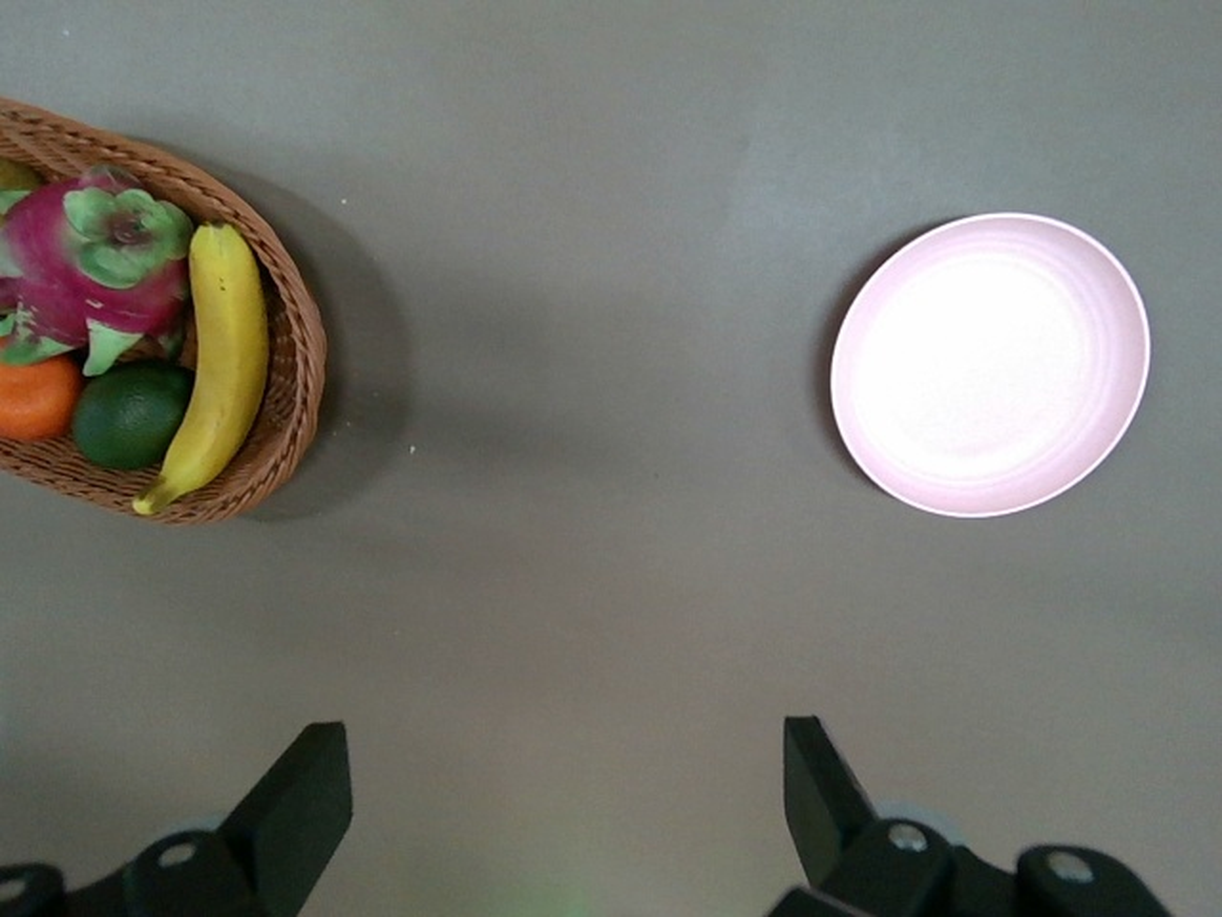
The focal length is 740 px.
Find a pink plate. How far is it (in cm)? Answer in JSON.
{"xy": [990, 363], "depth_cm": 48.6}
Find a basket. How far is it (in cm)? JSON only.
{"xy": [62, 148], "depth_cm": 46.4}
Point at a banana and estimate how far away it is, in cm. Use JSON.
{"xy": [226, 291], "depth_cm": 45.0}
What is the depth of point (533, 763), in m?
0.615
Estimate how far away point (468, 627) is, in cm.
58.7
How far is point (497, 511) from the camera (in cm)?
55.8
